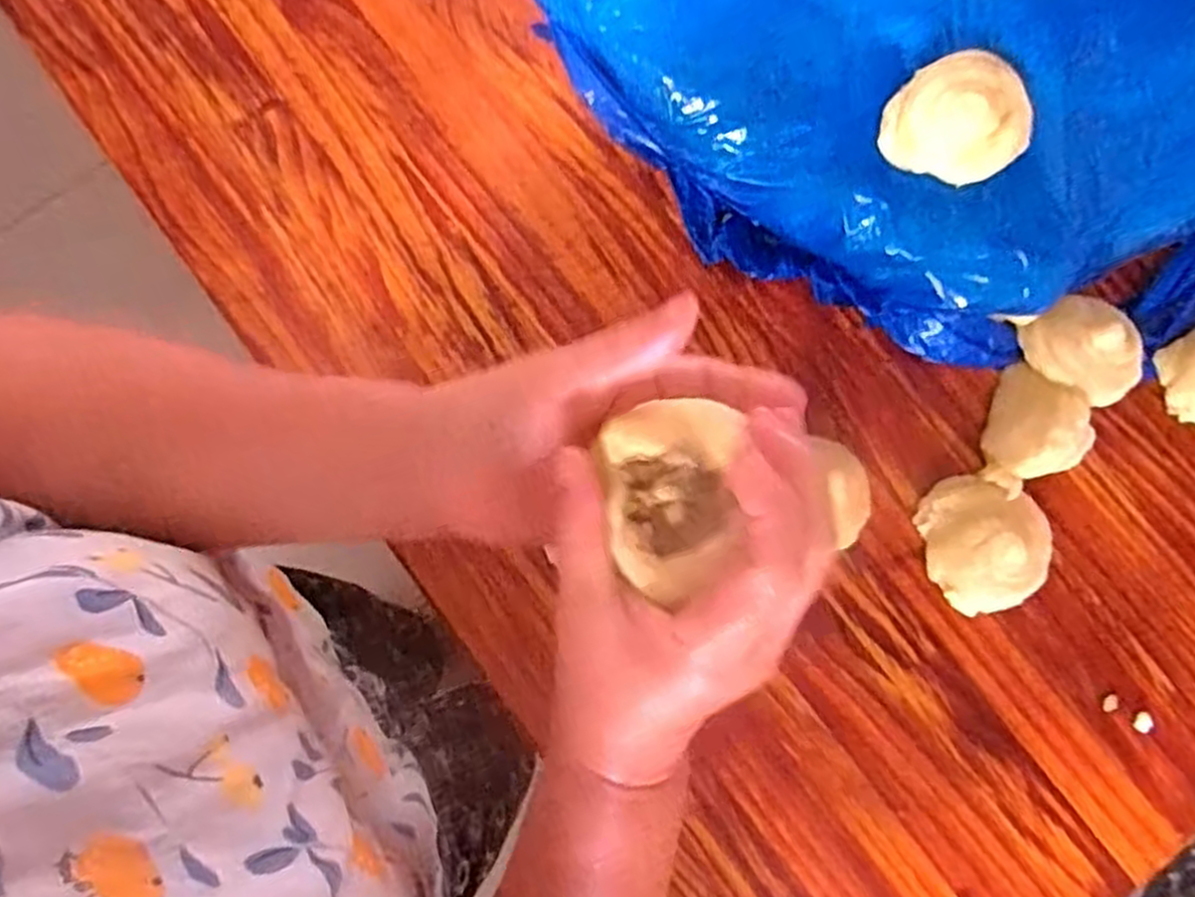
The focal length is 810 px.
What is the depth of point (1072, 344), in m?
0.533
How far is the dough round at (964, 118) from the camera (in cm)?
48.8
